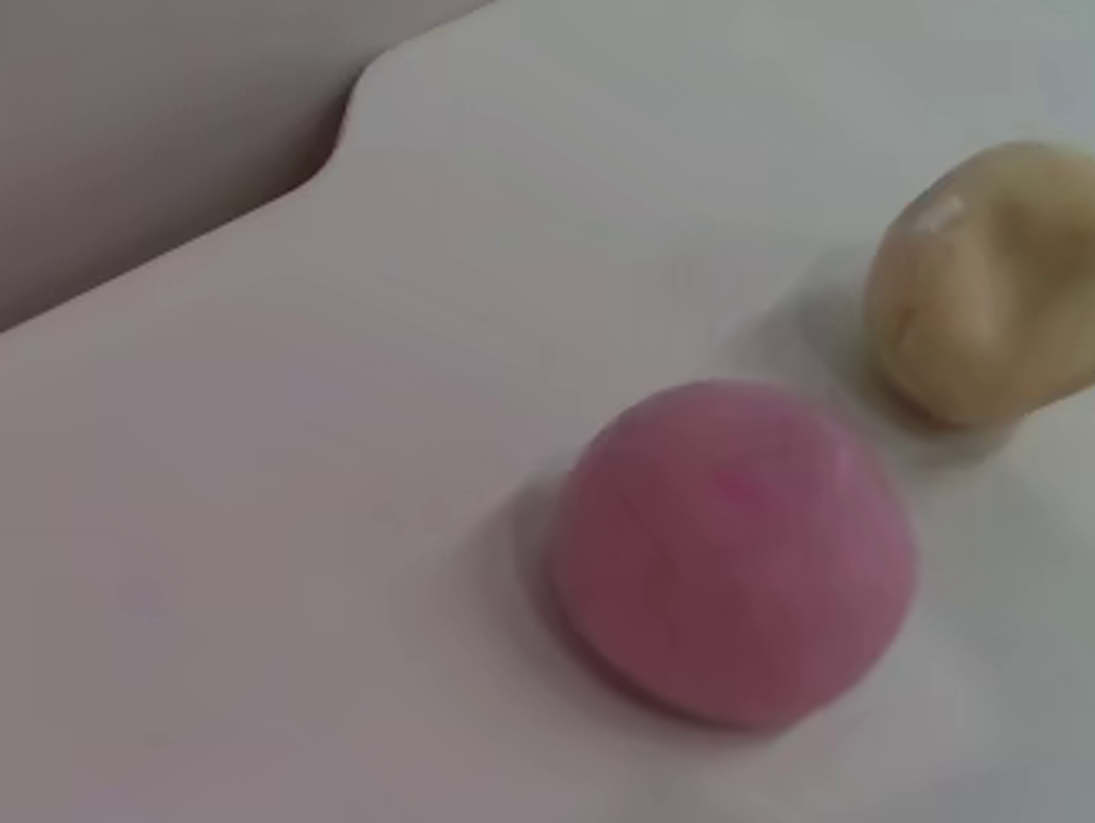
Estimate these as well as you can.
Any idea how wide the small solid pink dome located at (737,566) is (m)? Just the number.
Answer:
0.063
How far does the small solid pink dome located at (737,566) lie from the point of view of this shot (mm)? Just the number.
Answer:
352
